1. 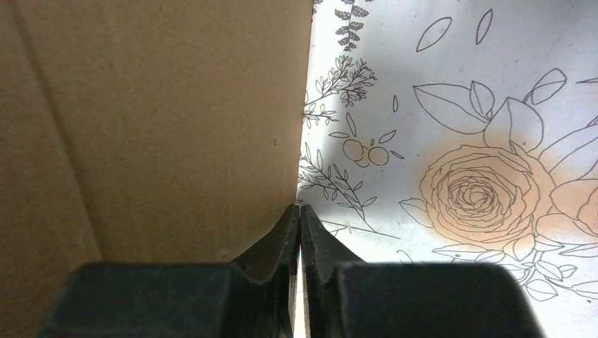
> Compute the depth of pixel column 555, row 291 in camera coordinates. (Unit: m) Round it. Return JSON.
{"value_m": 0.11}
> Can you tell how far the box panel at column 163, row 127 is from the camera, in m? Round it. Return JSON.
{"value_m": 0.08}
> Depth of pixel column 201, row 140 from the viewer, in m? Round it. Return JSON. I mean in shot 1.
{"value_m": 0.10}
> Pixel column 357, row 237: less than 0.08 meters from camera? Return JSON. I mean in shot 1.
{"value": false}
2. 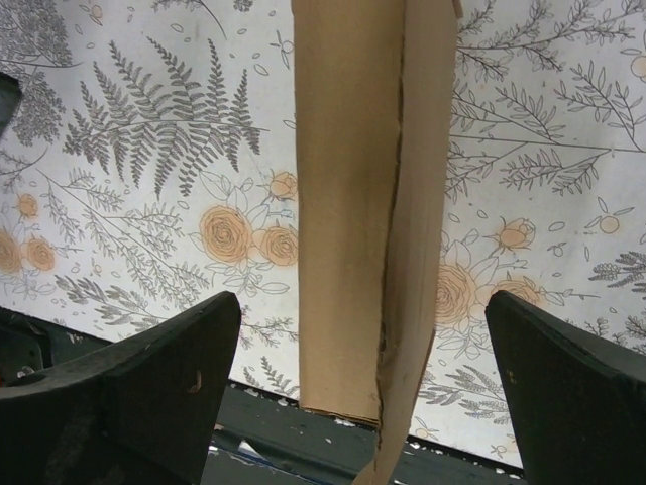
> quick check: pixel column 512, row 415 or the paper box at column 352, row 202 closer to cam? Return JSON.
{"value": "pixel column 512, row 415"}
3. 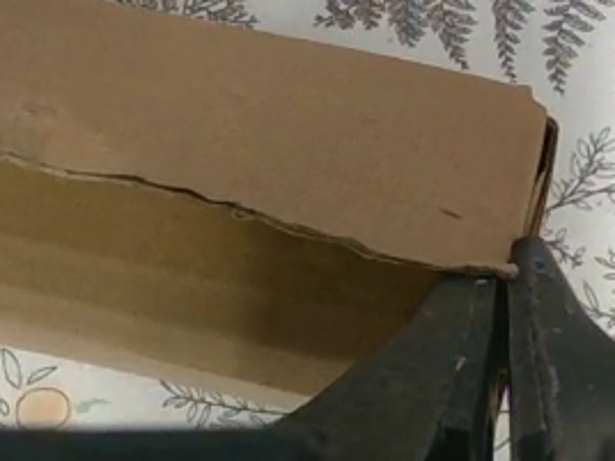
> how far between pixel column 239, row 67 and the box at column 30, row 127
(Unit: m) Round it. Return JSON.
{"value_m": 0.03}
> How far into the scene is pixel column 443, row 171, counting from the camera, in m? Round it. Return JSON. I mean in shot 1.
{"value_m": 0.11}
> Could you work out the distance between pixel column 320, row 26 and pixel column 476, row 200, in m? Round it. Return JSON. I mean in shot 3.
{"value_m": 0.13}
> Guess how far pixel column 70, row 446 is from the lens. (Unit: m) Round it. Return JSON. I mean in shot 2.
{"value_m": 0.07}
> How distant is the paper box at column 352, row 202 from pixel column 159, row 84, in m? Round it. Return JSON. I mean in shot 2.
{"value_m": 0.19}
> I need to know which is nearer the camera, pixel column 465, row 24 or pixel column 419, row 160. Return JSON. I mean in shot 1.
{"value": "pixel column 465, row 24"}
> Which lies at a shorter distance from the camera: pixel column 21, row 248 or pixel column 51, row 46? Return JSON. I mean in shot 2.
{"value": "pixel column 51, row 46"}
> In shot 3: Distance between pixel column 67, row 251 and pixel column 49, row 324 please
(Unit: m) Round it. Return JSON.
{"value_m": 0.01}
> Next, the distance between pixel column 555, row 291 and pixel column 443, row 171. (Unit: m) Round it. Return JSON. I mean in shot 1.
{"value_m": 0.06}
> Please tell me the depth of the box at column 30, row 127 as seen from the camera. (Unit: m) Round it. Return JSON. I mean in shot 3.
{"value_m": 0.14}
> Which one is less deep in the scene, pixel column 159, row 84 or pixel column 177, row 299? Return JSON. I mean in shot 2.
{"value": "pixel column 159, row 84"}
